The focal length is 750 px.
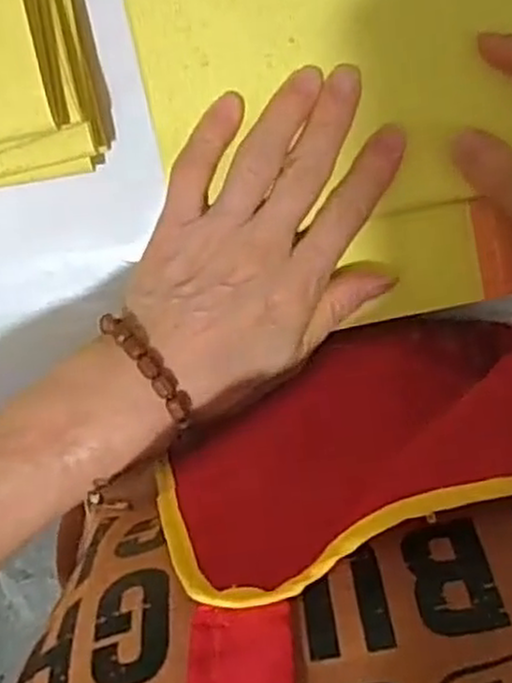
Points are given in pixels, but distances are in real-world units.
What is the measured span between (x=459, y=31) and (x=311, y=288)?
0.120m

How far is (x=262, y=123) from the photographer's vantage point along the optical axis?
0.295 meters

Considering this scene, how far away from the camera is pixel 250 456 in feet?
0.841

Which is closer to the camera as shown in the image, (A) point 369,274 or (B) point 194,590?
(B) point 194,590

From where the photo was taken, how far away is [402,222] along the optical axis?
326 millimetres

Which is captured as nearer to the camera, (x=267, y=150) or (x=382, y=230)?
(x=267, y=150)

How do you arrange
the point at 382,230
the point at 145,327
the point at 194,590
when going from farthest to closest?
the point at 382,230, the point at 145,327, the point at 194,590

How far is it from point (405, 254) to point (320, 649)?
0.638 feet

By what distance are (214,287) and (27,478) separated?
0.327ft

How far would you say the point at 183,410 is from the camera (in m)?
0.285

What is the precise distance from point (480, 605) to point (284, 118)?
19.5 cm

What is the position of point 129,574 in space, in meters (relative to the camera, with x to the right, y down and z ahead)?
(-0.035, 0.064, 0.208)

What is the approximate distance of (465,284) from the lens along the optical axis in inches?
12.82

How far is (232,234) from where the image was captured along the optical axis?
0.297m

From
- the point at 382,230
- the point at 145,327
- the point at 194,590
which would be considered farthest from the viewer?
the point at 382,230

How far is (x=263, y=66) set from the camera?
0.304 meters

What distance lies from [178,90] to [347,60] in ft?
0.231

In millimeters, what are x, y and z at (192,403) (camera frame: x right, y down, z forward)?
(-24, 24, 288)

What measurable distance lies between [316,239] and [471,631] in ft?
0.546

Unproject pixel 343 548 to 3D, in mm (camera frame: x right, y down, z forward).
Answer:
(22, 52, 190)

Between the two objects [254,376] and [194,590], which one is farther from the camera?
[254,376]

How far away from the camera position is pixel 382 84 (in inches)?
12.09

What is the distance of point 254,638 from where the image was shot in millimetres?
181
